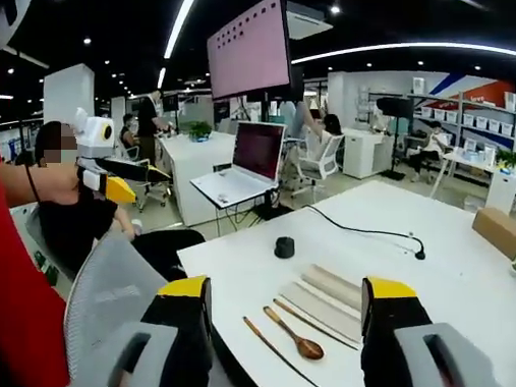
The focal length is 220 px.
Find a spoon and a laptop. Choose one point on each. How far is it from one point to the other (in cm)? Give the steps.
Spoon: at (309, 348), depth ≈ 32.2 cm
Laptop: at (251, 175), depth ≈ 97.1 cm
Difference across the image ≈ 40.2 cm
Depth difference = 97.1 - 32.2 = 64.9 cm
Straight-line distance = sqrt(difference across the image^2 + depth difference^2) = sqrt(40.2^2 + 64.9^2) = 76.3 cm
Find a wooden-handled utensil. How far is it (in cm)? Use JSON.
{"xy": [246, 320], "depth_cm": 40.2}
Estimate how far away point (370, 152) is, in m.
3.891
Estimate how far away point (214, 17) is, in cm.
256.6
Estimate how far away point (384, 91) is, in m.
5.262
